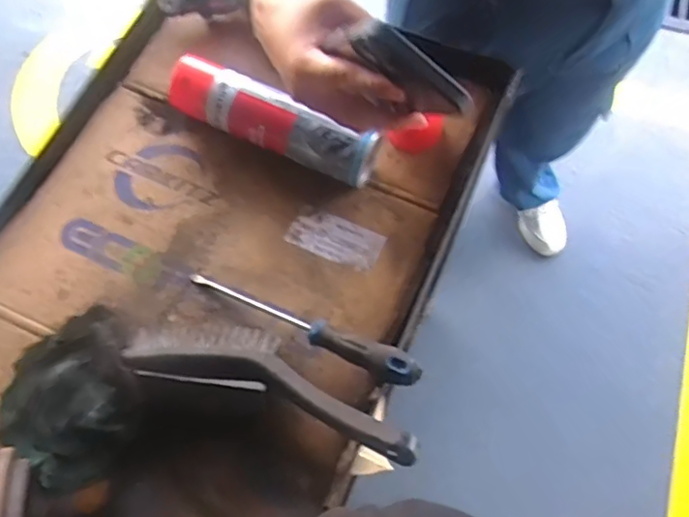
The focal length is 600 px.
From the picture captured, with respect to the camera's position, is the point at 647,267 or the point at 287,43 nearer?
the point at 287,43

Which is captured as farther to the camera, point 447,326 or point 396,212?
point 447,326

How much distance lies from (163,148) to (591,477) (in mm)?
1309

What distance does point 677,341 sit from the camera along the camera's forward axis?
1410 mm

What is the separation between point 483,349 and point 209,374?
1.136 m

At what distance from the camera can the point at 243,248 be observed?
0.653m

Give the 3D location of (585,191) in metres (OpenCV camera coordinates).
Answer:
(0.604, -0.168, 1.502)

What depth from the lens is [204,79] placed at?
65.6 cm

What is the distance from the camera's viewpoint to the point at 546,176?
1.467 m

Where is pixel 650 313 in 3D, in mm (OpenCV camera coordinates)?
(727, 130, 1426)

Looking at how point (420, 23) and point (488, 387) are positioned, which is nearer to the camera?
point (420, 23)

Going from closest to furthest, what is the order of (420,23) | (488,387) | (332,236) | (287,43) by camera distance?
(287,43) → (332,236) → (420,23) → (488,387)

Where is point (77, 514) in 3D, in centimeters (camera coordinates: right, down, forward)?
(-24.8, 23.8, 55.8)

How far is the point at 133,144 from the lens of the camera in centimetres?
70.0

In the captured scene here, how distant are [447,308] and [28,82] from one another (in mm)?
1344

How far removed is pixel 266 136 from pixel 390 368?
284 millimetres

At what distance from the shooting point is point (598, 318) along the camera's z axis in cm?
147.0

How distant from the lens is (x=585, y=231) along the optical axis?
57.73 inches

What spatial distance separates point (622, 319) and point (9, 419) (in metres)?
1.323

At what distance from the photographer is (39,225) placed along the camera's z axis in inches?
25.83

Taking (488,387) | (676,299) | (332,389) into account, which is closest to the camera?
(332,389)

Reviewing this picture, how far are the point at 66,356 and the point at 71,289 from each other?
0.246 feet

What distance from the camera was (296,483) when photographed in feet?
1.819
